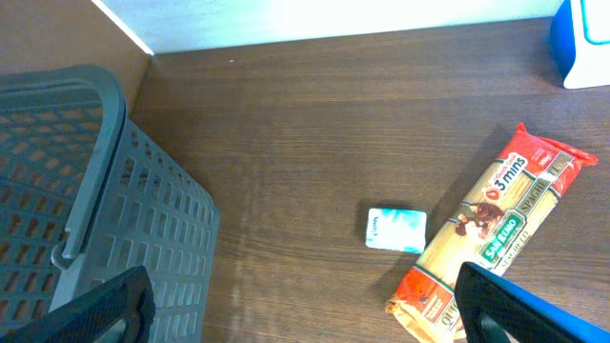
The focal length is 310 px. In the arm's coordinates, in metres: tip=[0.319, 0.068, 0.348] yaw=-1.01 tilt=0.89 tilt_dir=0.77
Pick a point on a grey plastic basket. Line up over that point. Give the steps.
Grey plastic basket: at (138, 218)
Spot straight below the gripper: (368, 300)
Offset right in the picture ≈ -0.201 m
Offset up in the picture ≈ 0.067 m
Picture right, in the arm's axes = (cos(yaw), sin(yaw)) = (cos(-1.01), sin(-1.01)) = (0.532, -0.847)
Picture up, in the arm's axes = (-sin(yaw), cos(yaw)) = (0.847, 0.532)
Move = offset right × picture right + offset up × picture up = -0.201 × (0.532, -0.847) + 0.067 × (0.847, 0.532) = (-0.050, 0.206) m
Target = tip + move = (0.319, 0.068) + (-0.050, 0.206) = (0.269, 0.274) m
Length of the move = √((-0.050)² + 0.206²) = 0.212 m
Lined up before moving (within 0.02 m)? 0.212 ≥ 0.02, so no
